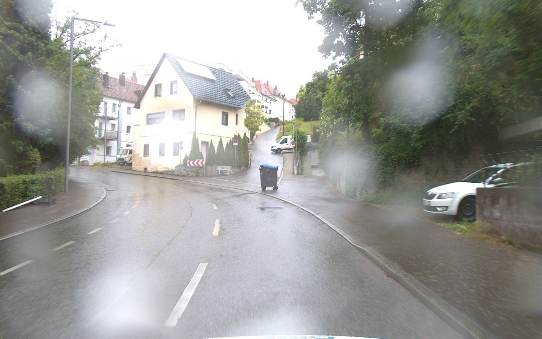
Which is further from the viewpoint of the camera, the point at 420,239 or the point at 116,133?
the point at 116,133

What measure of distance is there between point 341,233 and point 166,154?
38.2 meters

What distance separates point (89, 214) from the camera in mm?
14611

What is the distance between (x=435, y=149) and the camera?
59.8ft

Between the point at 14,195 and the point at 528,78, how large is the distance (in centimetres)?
1449

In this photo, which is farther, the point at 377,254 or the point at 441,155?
the point at 441,155

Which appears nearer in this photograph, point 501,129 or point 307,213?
point 307,213

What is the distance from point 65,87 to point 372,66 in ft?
52.2

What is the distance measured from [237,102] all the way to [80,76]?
24.9 metres

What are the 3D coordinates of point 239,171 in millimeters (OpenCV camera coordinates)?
(-3472, 462, 44156)

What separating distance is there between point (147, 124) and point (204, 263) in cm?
4372

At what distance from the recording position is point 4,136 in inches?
657

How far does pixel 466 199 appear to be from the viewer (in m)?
12.0

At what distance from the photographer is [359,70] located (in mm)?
17777

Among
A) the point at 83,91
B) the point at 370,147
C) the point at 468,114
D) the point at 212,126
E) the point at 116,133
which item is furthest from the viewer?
the point at 116,133

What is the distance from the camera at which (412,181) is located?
18611 mm

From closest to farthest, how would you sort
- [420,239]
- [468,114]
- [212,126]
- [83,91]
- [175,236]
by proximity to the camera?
1. [420,239]
2. [175,236]
3. [468,114]
4. [83,91]
5. [212,126]

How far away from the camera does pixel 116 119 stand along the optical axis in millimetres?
58222

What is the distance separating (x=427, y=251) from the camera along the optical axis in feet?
26.2

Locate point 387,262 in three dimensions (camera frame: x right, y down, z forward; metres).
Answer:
(1.75, 1.42, 7.14)

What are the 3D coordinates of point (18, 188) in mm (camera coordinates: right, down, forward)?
(-8165, 650, 14502)

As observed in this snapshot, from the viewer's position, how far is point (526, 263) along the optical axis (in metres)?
6.84

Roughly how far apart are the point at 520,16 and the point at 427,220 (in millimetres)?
8818
